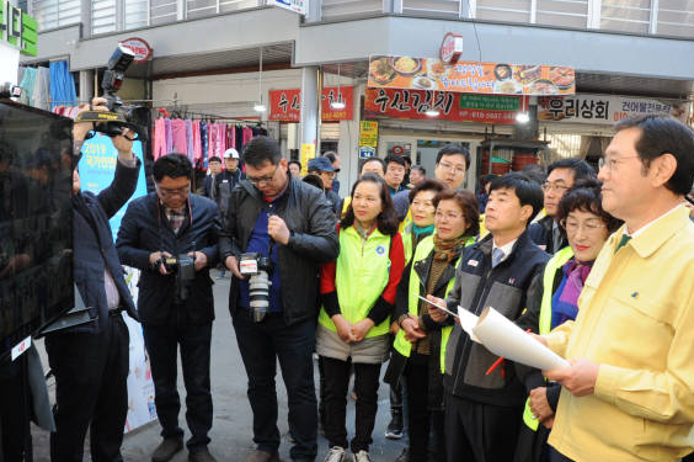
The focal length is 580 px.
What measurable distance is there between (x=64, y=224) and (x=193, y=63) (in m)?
12.2

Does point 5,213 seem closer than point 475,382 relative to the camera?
Yes

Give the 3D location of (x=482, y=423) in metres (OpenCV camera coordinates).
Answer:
(0.62, 0.87, 2.62)

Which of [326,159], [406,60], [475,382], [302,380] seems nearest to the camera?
[475,382]

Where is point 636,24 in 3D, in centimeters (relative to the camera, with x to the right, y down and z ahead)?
(520, -371, 1052)

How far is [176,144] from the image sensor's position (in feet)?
35.7

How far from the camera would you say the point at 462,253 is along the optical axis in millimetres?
3023

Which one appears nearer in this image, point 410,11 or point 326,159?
point 326,159

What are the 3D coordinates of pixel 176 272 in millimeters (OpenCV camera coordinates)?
(-1026, 252, 3433)

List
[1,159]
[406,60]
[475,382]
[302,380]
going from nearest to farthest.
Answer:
[1,159]
[475,382]
[302,380]
[406,60]

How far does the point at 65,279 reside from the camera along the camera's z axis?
2.43 m

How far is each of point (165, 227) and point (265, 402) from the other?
1249mm

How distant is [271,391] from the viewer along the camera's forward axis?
357 centimetres

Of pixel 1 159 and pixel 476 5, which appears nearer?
pixel 1 159

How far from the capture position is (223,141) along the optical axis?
11324 millimetres

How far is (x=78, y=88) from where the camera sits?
14.5 meters

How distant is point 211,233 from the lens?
12.2ft

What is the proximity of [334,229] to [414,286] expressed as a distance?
0.59 m

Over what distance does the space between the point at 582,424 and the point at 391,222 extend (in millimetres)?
1953

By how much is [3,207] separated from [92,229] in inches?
51.7

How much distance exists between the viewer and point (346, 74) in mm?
11490

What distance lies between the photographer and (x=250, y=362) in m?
3.54

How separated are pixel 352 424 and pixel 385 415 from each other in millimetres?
362
